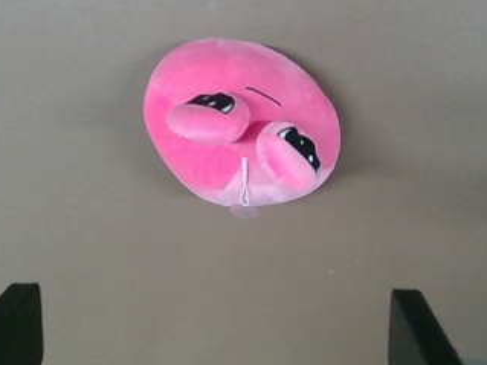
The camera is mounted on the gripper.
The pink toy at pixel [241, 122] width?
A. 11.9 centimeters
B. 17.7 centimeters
B. 17.7 centimeters
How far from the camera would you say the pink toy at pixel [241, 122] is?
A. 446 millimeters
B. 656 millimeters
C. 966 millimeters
A. 446 millimeters
